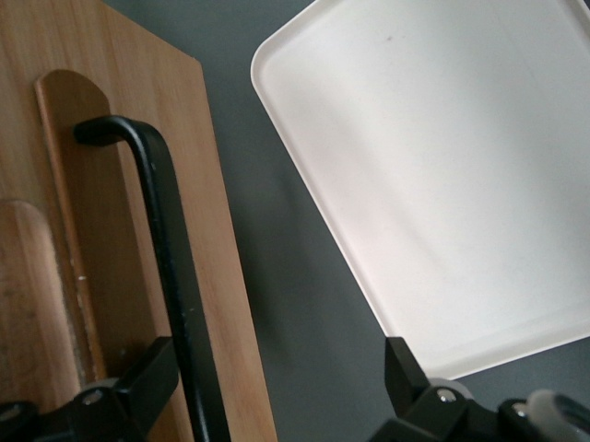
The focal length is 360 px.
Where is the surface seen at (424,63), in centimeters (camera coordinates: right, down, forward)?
(11.6, -14.7, 32.6)

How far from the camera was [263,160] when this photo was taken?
38.7 cm

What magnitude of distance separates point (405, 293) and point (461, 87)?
0.653 feet

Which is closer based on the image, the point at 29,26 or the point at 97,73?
the point at 29,26

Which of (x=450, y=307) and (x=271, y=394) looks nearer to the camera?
(x=450, y=307)

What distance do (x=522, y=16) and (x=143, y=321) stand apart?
1.201 feet

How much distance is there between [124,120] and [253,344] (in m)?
0.160

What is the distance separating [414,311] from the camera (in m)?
0.350

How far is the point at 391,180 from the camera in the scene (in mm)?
345

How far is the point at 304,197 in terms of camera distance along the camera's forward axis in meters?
0.376

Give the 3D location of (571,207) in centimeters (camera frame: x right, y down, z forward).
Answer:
(23.2, -1.2, 30.0)

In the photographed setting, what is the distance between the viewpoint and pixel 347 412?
0.386 metres

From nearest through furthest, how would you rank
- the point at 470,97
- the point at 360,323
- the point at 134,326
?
1. the point at 134,326
2. the point at 470,97
3. the point at 360,323

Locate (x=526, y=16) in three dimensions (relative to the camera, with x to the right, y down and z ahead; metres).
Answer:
(0.192, -0.174, 0.297)

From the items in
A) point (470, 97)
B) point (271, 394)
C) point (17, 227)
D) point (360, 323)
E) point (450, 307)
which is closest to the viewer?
point (17, 227)

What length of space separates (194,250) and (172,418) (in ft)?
0.256

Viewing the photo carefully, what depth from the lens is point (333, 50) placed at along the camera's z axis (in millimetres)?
351

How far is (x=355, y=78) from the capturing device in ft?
1.138

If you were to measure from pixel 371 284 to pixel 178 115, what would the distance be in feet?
0.821

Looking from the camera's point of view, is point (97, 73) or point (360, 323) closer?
point (97, 73)

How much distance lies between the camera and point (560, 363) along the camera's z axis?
0.315m

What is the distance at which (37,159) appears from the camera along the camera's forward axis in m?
0.114
